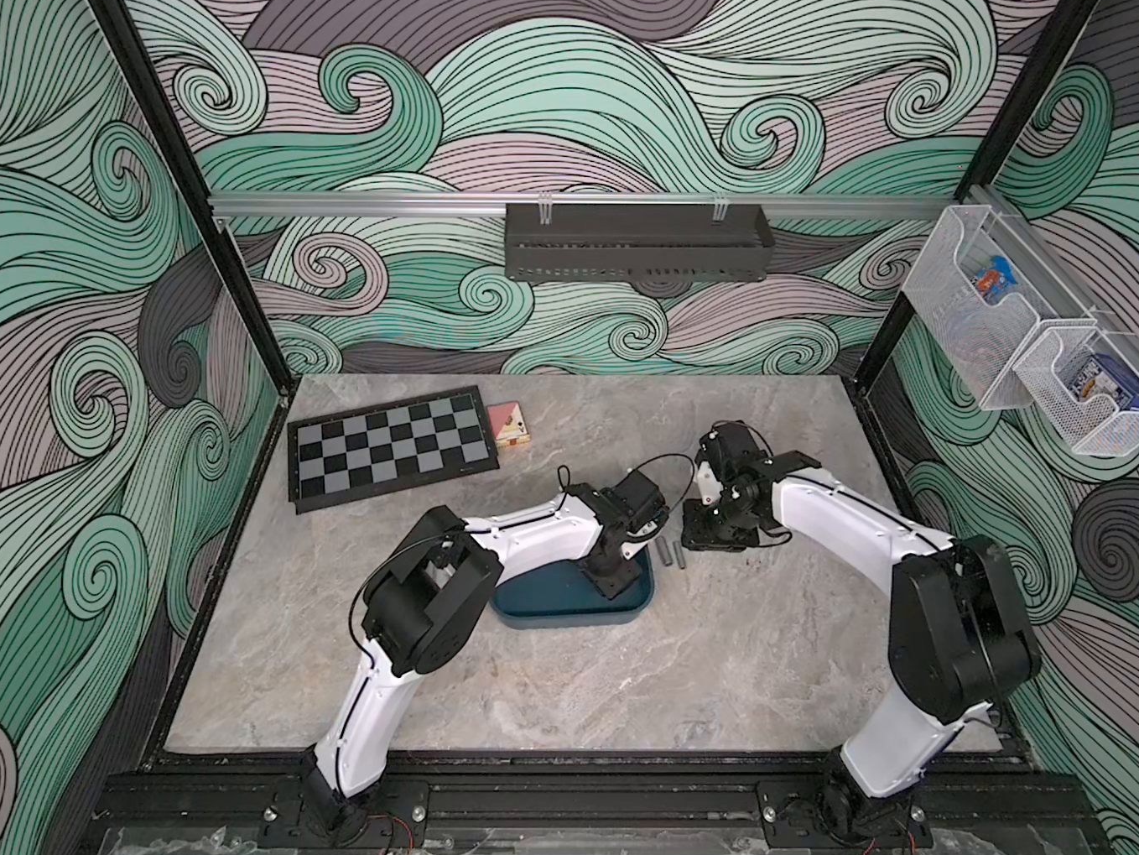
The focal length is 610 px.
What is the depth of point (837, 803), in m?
0.650
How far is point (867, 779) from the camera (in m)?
0.625
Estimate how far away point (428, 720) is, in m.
0.823
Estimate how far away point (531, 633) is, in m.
0.900
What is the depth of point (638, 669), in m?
0.869
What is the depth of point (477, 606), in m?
0.541
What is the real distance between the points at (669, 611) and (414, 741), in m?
0.403
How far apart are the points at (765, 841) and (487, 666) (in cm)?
40.4
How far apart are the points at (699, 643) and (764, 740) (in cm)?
14.6
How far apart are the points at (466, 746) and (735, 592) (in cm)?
45.2
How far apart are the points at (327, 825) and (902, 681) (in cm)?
57.5
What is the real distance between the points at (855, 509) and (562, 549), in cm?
29.1
